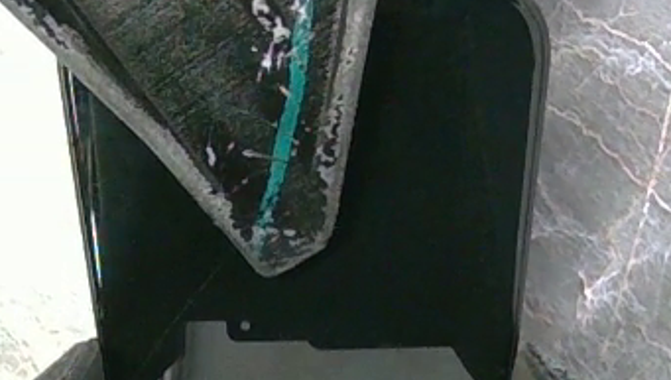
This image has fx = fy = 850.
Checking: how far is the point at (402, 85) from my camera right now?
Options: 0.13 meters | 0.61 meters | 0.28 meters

0.13 meters

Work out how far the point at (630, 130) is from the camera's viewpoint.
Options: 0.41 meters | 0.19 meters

0.19 meters

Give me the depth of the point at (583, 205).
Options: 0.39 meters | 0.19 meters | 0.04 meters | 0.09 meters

0.19 meters

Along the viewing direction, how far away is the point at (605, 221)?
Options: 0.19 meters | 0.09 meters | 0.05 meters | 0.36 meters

0.19 meters

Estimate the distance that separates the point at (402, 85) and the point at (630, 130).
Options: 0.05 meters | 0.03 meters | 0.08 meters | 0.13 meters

0.08 meters

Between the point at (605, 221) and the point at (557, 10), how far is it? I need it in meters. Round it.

0.05 meters

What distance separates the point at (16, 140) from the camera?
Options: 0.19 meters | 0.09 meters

0.19 meters

